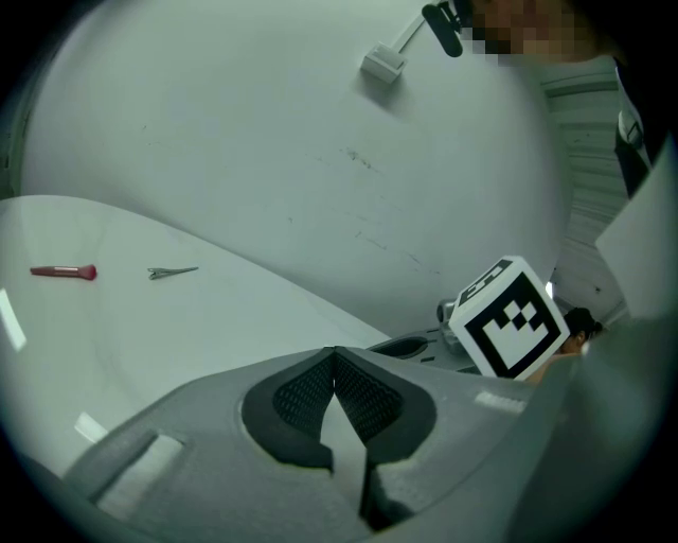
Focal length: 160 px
[request] At what distance from the camera does the point at (228, 365) appear? Measure in centimeters.
[reply] 16.9
[request] Estimate the distance from the camera to the point at (446, 334). Measure in centimeters.
[reply] 11.2
[request] How do the point at (222, 352) and the point at (328, 219) compare, which is closer to the camera?
[reply] point at (222, 352)
